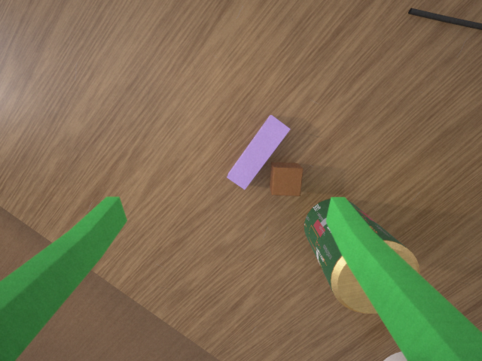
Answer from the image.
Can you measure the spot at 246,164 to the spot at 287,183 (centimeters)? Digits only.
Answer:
5.1
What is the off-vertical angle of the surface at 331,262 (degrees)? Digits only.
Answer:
0
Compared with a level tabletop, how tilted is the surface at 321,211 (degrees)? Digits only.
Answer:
90
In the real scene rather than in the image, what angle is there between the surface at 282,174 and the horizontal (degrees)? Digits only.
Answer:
0
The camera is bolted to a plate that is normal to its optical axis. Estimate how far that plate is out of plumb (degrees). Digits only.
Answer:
74
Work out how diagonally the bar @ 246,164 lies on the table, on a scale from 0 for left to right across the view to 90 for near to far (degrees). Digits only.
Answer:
55
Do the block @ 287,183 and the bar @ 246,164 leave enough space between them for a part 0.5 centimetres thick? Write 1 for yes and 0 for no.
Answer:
1
